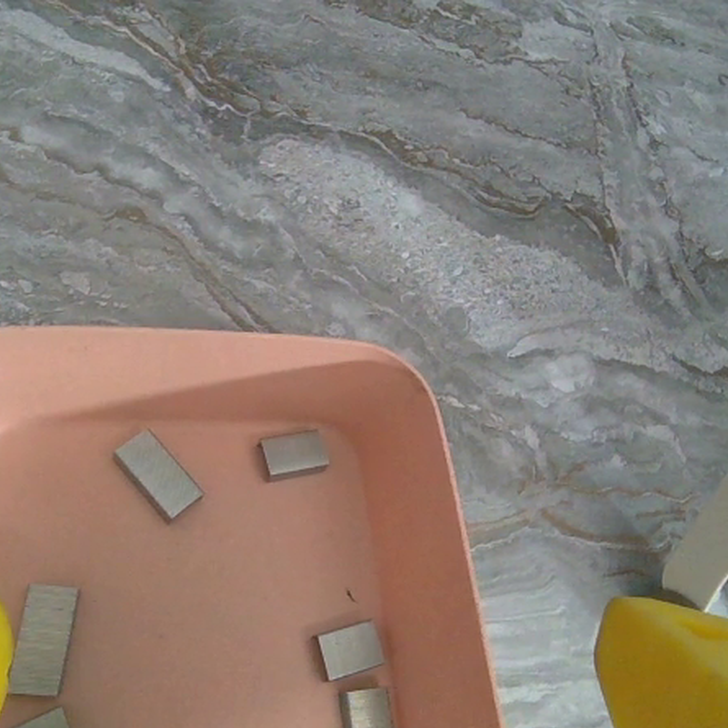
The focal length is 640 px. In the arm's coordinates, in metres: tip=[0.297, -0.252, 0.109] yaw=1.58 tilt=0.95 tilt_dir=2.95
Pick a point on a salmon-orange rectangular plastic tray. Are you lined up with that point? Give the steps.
Salmon-orange rectangular plastic tray: at (197, 687)
Where the gripper would land, going straight down: (208, 675)
Gap right in the image ≈ -0.003 m
Gap up in the image ≈ -0.003 m
Image right, in the arm's axes = (cos(yaw), sin(yaw)) = (cos(1.58), sin(1.58)) = (-0.009, 1.000)
Image up, in the arm's axes = (-sin(yaw), cos(yaw)) = (-1.000, -0.009)
Move = gap right * image right + gap up * image up = -0.003 * (-0.009, 1.000) + (-0.003) * (-1.000, -0.009) = (0.003, -0.003) m
Goal = tip + move = (0.297, -0.252) + (0.003, -0.003) = (0.300, -0.255) m
Length of the move = sqrt(0.003^2 + (-0.003)^2) = 0.004 m
Lined up (within 0.02 m)? 0.004 < 0.02, so yes
